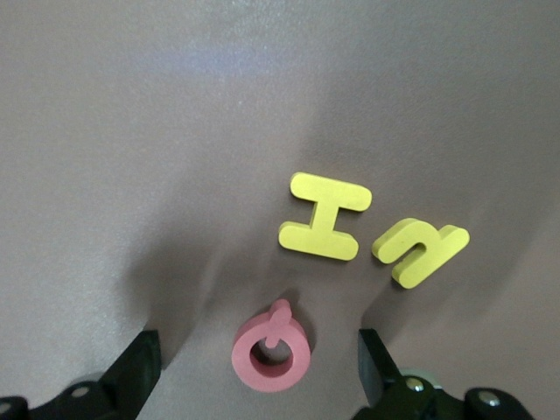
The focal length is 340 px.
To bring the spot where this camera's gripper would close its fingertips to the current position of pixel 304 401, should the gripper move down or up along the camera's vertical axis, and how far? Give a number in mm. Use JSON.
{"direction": "down", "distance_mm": 26}

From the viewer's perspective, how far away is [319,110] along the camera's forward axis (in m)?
0.131

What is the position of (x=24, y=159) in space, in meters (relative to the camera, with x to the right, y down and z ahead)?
(-0.099, -0.020, 0.129)

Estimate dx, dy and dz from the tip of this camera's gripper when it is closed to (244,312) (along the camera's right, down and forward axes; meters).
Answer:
(-0.005, -0.017, -0.020)

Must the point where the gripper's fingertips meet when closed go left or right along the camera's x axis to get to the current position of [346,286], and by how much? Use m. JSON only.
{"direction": "right", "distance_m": 0.038}

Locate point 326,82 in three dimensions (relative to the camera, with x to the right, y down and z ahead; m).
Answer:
(0.017, -0.049, 0.129)

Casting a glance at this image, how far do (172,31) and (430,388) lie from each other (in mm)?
148

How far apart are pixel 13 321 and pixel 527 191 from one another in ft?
0.726

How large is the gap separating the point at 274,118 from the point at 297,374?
10.5 cm

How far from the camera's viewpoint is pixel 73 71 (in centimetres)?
12.4

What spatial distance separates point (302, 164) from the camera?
0.134m

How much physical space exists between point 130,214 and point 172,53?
2.51 inches

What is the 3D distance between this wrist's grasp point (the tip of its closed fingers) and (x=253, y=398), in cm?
2.8

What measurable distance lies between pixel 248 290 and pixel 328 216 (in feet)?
0.152

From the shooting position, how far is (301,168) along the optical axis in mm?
134

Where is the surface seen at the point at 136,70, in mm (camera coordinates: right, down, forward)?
(-54, -53, 125)

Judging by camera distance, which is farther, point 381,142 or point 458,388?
point 458,388

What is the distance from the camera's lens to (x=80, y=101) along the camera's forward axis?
4.98 inches

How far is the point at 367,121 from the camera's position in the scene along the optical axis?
0.433ft

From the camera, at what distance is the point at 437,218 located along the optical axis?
0.460 ft

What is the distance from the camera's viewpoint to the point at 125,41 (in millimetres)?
123

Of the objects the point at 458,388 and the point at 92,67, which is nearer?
the point at 92,67

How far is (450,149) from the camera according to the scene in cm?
13.5

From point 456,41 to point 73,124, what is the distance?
0.490 feet
